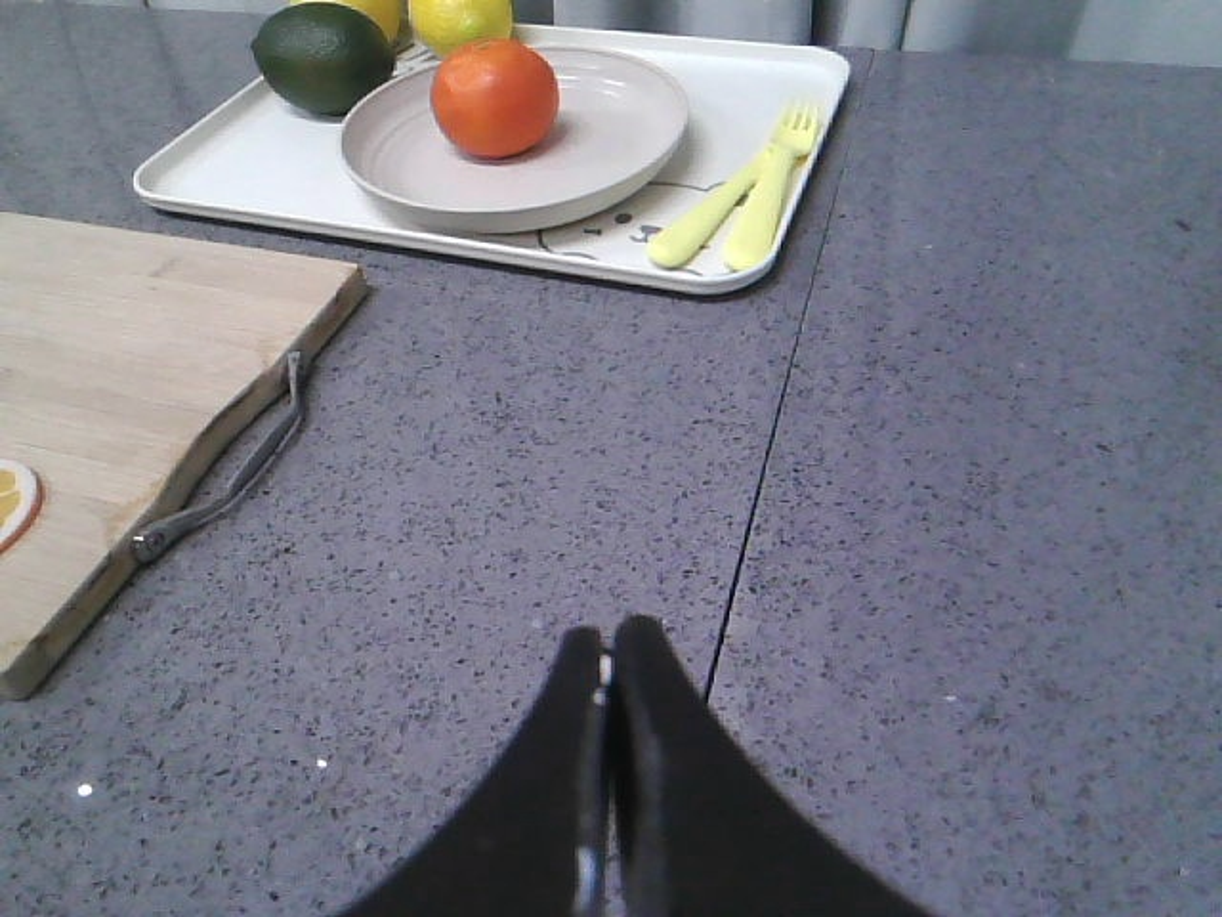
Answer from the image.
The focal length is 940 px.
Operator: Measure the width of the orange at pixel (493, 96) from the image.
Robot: 71 millimeters
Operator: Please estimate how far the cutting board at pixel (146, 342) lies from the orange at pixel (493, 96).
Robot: 220 millimeters
